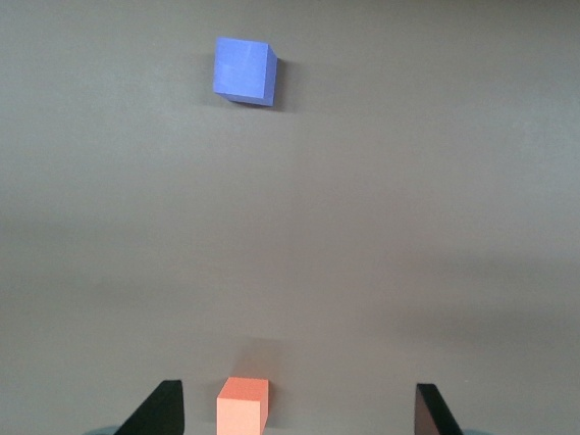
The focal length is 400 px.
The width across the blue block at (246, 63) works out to 0.071 metres.
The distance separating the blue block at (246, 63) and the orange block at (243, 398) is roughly 0.426 metres.
